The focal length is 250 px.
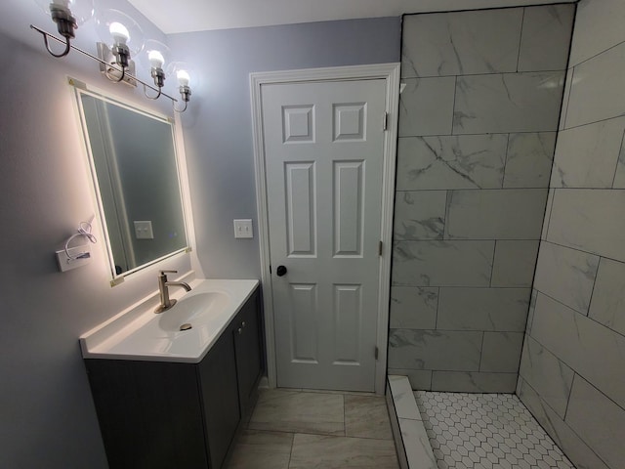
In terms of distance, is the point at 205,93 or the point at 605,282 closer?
the point at 605,282

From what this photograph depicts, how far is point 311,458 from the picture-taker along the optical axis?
1348 mm

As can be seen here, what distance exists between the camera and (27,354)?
815 millimetres

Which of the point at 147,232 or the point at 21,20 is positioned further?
the point at 147,232

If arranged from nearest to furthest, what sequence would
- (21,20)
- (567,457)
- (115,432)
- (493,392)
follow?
(21,20)
(115,432)
(567,457)
(493,392)

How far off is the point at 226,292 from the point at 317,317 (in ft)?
2.05

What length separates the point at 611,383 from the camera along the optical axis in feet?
3.44

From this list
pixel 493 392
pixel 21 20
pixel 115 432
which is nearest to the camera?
pixel 21 20

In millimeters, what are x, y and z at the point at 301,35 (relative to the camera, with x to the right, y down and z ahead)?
(-62, -1095, 1354)

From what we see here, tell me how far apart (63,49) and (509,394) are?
292 centimetres

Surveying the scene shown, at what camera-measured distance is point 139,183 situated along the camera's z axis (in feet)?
4.10

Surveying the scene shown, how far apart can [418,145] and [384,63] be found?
0.48 meters

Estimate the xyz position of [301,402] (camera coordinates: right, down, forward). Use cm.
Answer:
(-8, 115, 169)

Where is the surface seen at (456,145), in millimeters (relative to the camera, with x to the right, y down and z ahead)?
(801, -497, 1366)

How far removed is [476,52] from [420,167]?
63cm

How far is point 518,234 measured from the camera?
1421mm

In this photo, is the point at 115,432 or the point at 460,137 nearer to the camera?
the point at 115,432

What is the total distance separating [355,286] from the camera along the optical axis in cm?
161

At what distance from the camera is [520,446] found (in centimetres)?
131

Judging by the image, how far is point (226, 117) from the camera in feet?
4.84

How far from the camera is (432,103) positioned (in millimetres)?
1345

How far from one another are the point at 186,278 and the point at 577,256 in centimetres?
216

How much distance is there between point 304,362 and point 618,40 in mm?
2295
